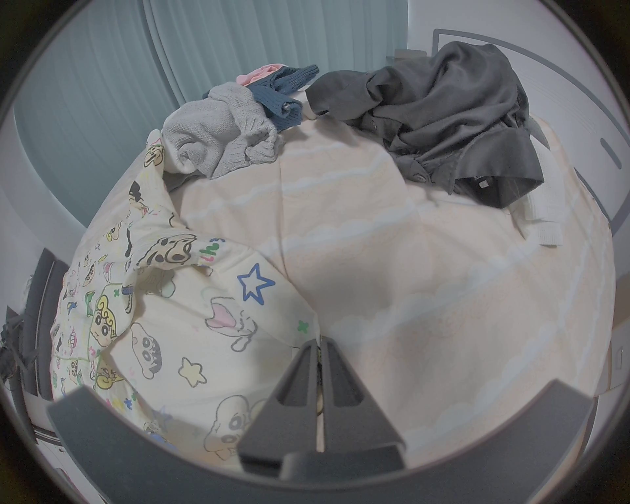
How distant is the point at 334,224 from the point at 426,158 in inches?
4.00

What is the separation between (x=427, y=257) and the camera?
106mm

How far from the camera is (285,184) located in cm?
17.1

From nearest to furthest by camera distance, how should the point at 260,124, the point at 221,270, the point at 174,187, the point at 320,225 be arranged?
the point at 221,270 < the point at 320,225 < the point at 260,124 < the point at 174,187

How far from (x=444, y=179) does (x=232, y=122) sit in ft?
0.894

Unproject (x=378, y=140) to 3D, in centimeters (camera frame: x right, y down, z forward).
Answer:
(8.2, -14.4, 18.7)

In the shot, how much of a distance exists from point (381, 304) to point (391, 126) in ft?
0.585

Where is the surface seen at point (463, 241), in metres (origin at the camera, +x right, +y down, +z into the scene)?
(0.118, -0.009, 0.108)

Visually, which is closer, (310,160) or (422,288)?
(422,288)

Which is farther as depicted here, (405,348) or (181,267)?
(181,267)

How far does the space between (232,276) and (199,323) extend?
4.0cm

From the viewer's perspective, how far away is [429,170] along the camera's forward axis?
0.126 meters

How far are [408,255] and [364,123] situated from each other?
0.617 ft

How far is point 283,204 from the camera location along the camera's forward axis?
0.505ft

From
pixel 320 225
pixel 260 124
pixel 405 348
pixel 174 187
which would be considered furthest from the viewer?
pixel 174 187

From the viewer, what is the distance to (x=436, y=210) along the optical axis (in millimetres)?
125

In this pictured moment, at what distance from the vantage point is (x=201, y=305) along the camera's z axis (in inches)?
3.83

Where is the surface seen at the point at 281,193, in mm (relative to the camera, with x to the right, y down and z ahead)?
(-34, -60, 165)

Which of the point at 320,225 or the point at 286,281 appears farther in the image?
the point at 320,225

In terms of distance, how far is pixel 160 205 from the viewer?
131 mm

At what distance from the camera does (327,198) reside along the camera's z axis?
0.484ft

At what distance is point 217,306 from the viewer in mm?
96

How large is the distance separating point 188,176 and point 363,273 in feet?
0.907
